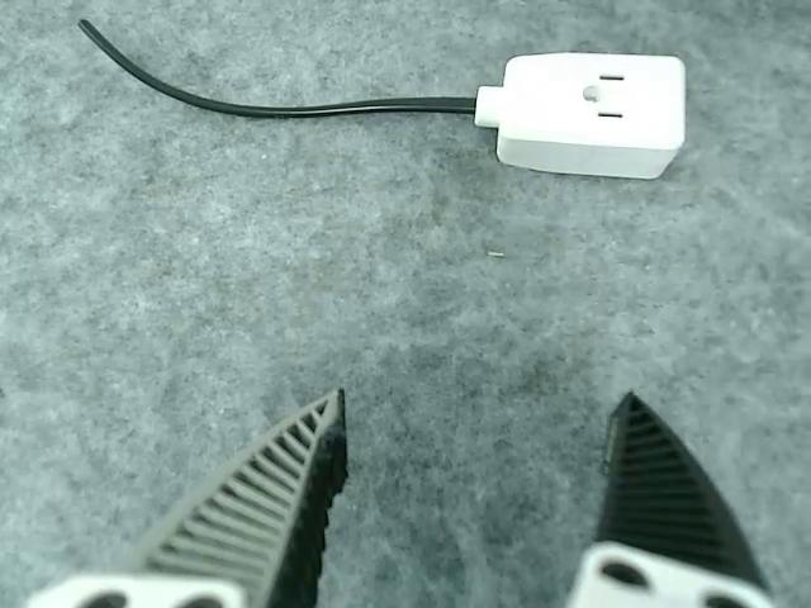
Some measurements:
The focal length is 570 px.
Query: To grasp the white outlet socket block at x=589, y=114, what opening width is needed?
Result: I'd say 33 mm.
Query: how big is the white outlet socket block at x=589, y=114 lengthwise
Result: Roughly 56 mm.
